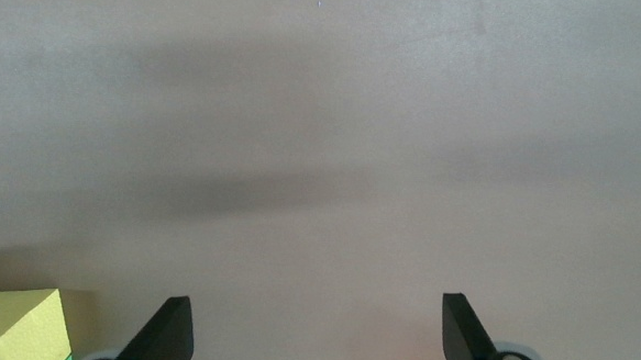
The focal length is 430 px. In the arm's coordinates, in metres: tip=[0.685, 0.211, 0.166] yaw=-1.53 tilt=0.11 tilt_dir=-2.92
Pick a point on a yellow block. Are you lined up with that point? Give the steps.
Yellow block: pixel (29, 329)
Going straight down, the gripper lands at: (324, 177)
Error right in the picture ≈ -0.215 m
Error up in the picture ≈ -0.098 m
Picture right, in the arm's axes = (cos(yaw), sin(yaw)) = (cos(-1.53), sin(-1.53)) = (0.041, -0.999)
Picture up, in the arm's axes = (-sin(yaw), cos(yaw)) = (0.999, 0.041)
Move = error right × picture right + error up × picture up = -0.215 × (0.041, -0.999) + (-0.098) × (0.999, 0.041) = (-0.107, 0.211) m
Goal = tip + move = (0.685, 0.211) + (-0.107, 0.211) = (0.578, 0.422) m
Length of the move = √((-0.107)² + 0.211²) = 0.237 m
Lined up (within 0.02 m)? 0.237 ≥ 0.02, so no
